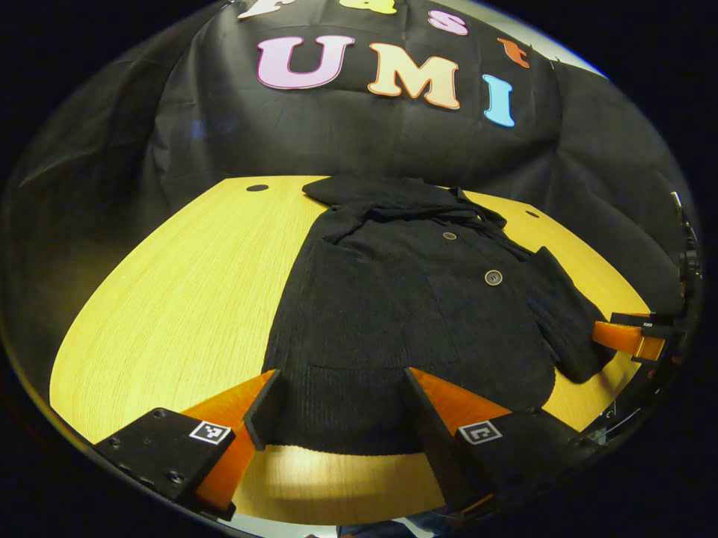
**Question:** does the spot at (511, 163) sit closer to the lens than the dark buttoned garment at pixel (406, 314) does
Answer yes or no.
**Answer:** No.

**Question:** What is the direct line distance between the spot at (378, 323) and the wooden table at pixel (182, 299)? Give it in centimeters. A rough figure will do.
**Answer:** That's roughly 19 centimeters.

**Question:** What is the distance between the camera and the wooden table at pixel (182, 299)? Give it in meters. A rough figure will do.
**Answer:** The wooden table at pixel (182, 299) sits about 0.18 meters away.

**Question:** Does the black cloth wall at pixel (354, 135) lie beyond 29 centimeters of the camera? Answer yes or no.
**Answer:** Yes.

